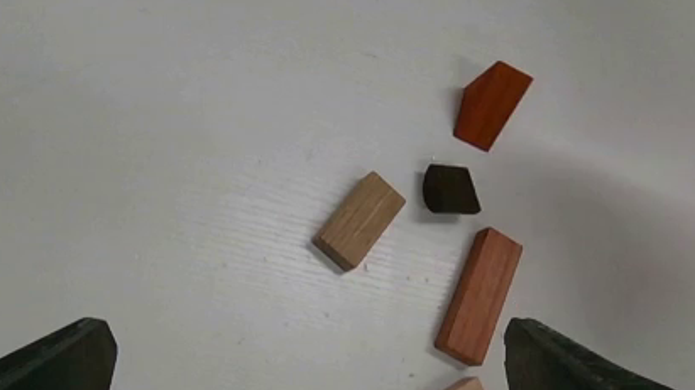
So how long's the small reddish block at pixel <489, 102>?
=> Around 2.3 in, longest side.
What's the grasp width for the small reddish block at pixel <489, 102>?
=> Around 1.4 in across.
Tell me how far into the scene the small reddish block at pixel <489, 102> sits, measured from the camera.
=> About 17.7 in from the camera.
